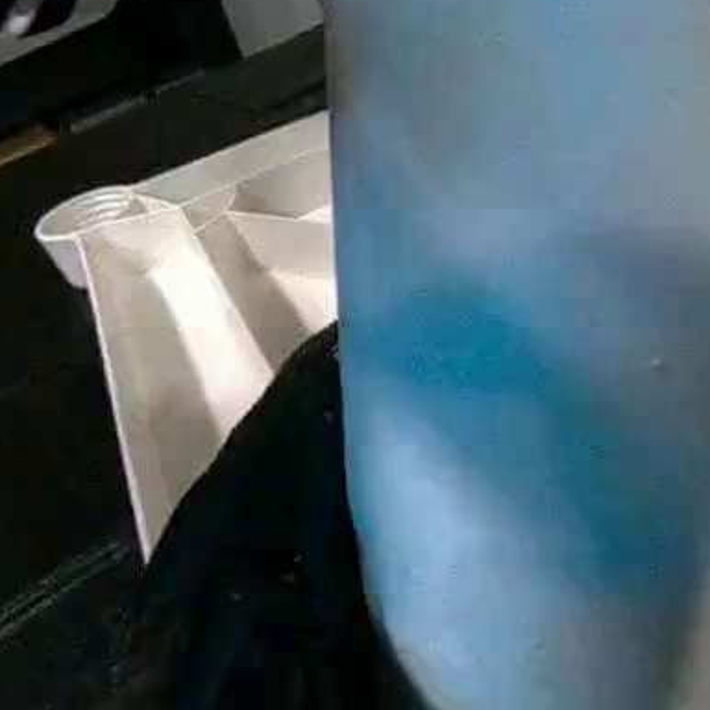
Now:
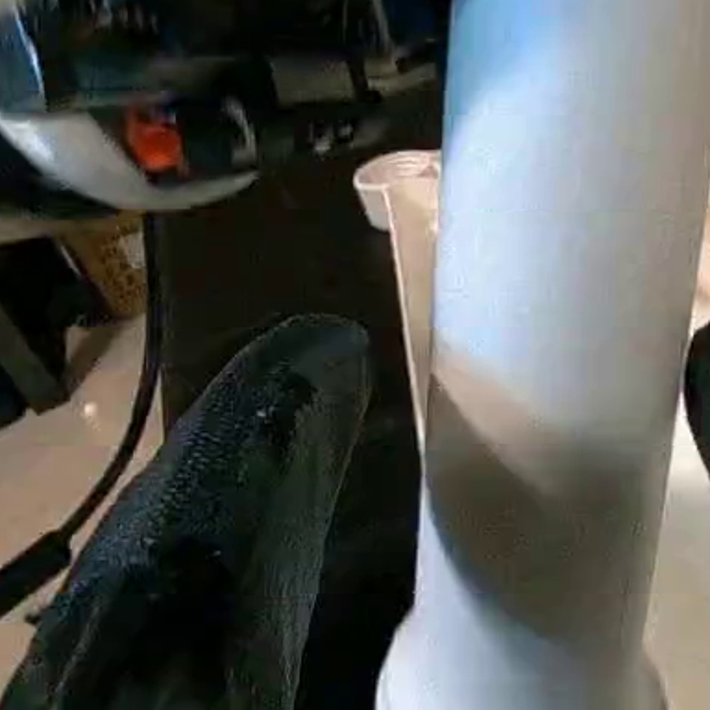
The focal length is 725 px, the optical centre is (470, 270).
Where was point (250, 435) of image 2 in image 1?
on the gripper
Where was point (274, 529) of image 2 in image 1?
on the gripper
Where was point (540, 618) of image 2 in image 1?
out of view
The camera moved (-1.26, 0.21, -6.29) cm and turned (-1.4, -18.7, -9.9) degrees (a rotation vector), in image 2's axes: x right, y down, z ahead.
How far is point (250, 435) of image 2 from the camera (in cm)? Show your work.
Match in image 1: it moves with the camera, so can't triangulate
Depth ≈ 7.0 cm
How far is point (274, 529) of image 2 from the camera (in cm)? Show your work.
Match in image 1: it moves with the camera, so can't triangulate
Depth ≈ 6.6 cm
